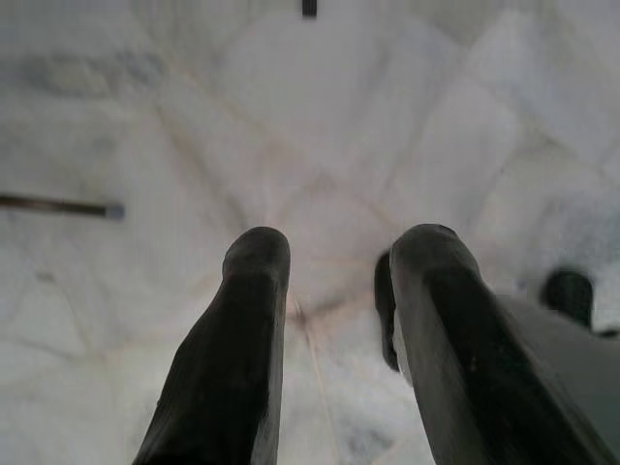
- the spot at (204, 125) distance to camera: 0.608m
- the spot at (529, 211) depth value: 0.594m
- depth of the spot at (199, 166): 0.612m
